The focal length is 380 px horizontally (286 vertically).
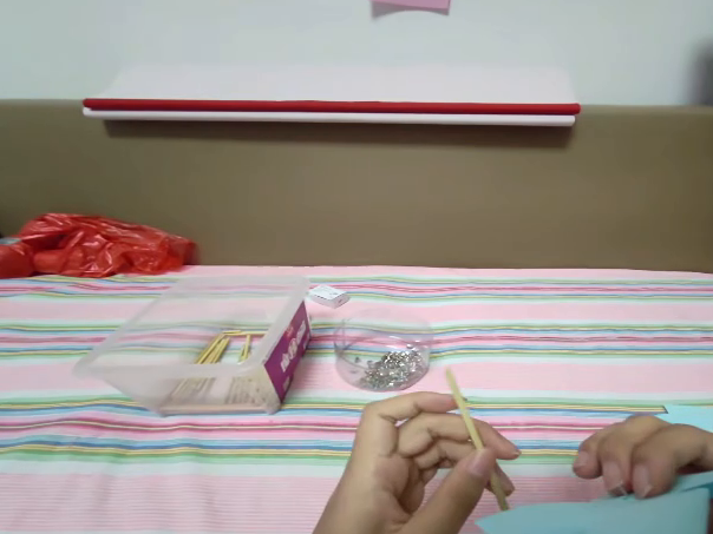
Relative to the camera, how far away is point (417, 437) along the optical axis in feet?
0.583

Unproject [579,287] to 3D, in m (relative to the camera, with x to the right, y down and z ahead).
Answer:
(0.383, 0.046, 0.590)

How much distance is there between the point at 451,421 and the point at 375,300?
1.424 feet

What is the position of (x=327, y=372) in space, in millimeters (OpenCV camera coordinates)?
(-34, 174, 465)

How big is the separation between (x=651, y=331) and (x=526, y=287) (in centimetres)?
20.6

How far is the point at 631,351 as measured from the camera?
1.387ft

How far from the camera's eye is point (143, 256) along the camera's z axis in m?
0.806

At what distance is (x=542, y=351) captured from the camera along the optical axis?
445 mm

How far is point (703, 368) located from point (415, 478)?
44.2 centimetres

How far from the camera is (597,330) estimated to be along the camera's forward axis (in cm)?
47.5

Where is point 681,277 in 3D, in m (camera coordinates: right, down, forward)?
(0.599, 0.021, 0.598)

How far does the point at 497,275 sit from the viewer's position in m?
0.642

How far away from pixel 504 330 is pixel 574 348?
97 mm

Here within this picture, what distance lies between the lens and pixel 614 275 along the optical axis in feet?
2.013

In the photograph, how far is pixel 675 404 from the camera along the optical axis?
1.108ft

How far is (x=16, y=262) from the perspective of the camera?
0.836 metres
